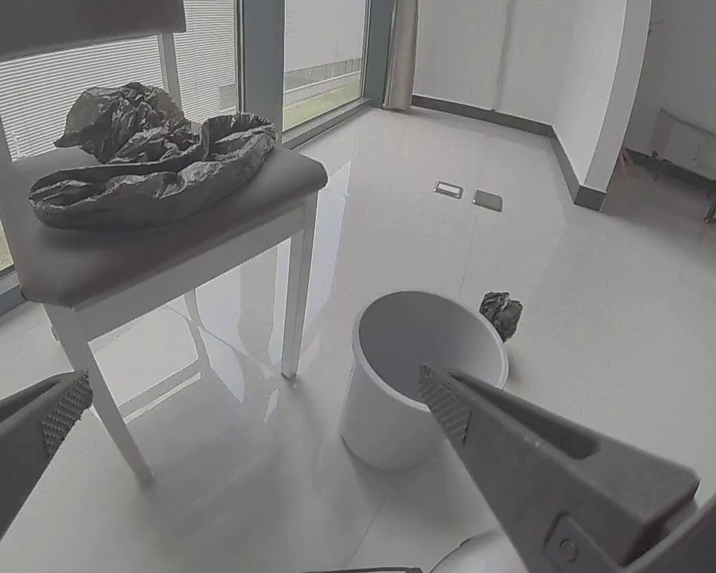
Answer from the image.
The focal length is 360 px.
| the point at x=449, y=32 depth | 89.5 inches |
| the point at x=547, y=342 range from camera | 36.3 inches |
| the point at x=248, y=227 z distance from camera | 15.1 inches |
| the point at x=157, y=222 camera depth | 10.8 inches |
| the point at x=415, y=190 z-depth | 58.0 inches |
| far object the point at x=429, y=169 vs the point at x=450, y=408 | the point at x=429, y=169 |
